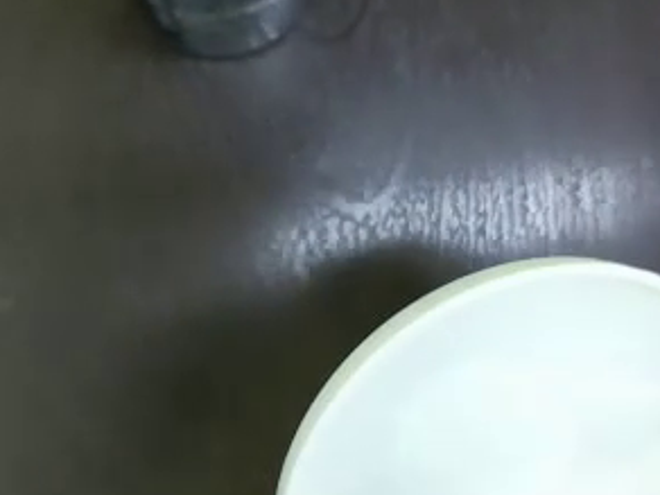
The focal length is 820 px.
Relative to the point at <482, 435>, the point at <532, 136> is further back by 83 mm.
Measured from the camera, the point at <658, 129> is 254 mm away.
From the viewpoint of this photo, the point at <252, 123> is 225 mm away.
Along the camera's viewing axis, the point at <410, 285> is 239 mm out.
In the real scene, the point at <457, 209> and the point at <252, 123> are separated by 65 mm, point to point.
